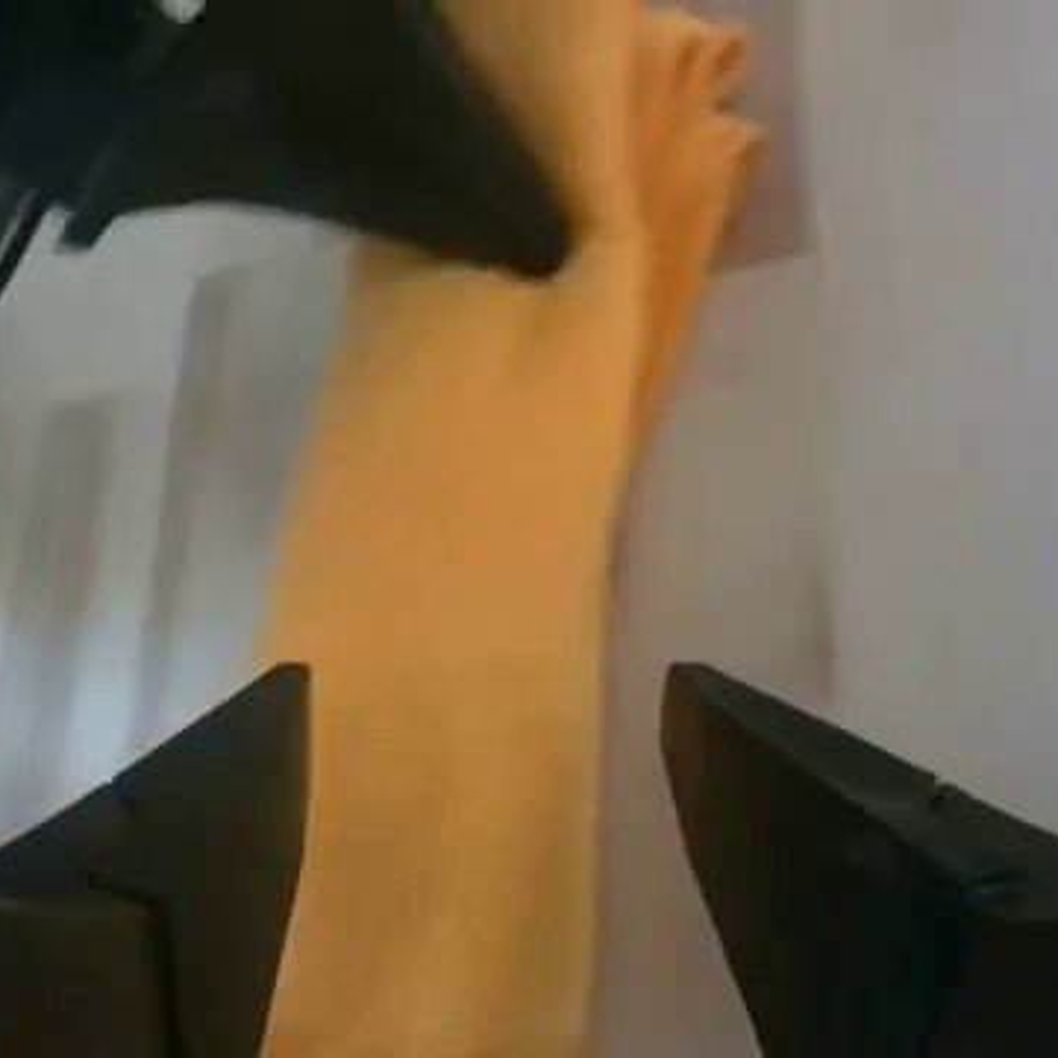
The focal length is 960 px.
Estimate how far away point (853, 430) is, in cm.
14.1
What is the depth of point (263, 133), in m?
0.132
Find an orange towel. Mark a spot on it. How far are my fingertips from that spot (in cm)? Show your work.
Where the fingertips would meet: pixel (489, 697), depth ≈ 10.9 cm
Orange towel: pixel (501, 377), depth ≈ 15.5 cm
Forward = object depth - fingertip depth = 15.5 - 10.9 = 4.6 cm
Right of the fingertips ≈ 0.6 cm
Down from the fingertips ≈ -4.4 cm
Total distance = sqrt(forward^2 + right^2 + down^2) = sqrt(4.6^2 + 0.6^2 + (-4.4)^2) = 6.4 cm
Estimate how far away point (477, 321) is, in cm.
15.8
